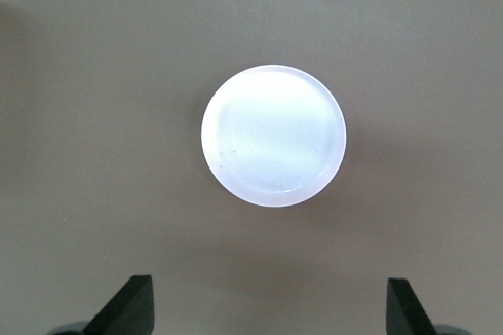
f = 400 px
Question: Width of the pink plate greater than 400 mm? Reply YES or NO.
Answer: NO

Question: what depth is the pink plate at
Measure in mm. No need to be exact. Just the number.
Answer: 523

